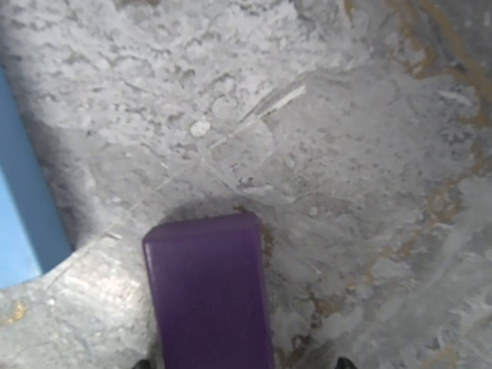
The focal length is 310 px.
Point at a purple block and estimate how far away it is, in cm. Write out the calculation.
Position in the image: (203, 258)
Edges: (161, 340), (268, 325)
Apparent size = √((268 − 161)² + (340 − 325)²) = 108 px
Real size ≈ 2.8 cm
Distance = focal length × real size / apparent size = 310 × 2.8 / 108 = 8.0 cm
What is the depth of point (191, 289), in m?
0.077
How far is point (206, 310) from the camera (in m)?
0.078
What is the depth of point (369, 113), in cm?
8.7
